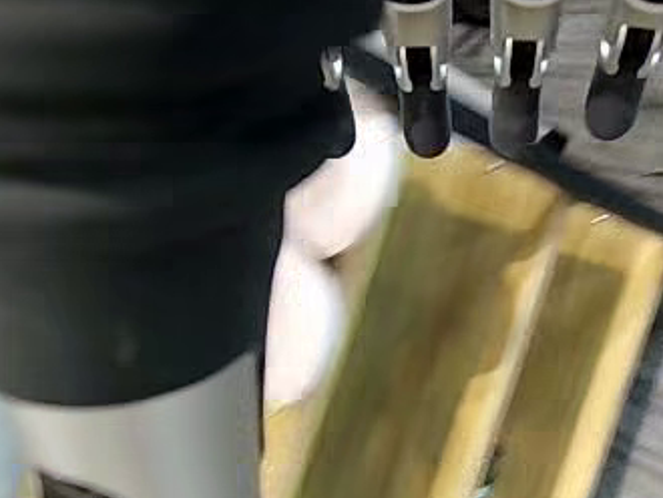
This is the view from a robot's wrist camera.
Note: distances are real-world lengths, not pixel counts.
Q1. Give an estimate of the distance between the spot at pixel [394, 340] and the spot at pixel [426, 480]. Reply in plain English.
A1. Measured in 3D, the distance from the spot at pixel [394, 340] to the spot at pixel [426, 480] is 139 mm.

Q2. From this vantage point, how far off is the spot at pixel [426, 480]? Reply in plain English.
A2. The camera is separated from the spot at pixel [426, 480] by 548 mm.

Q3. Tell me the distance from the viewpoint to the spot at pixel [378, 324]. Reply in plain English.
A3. The image puts the spot at pixel [378, 324] at a depth of 649 mm.

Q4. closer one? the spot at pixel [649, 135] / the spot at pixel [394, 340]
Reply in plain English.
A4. Of the spot at pixel [649, 135] and the spot at pixel [394, 340], the camera is closer to the spot at pixel [394, 340].

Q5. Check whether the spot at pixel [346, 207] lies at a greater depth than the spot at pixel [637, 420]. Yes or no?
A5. no

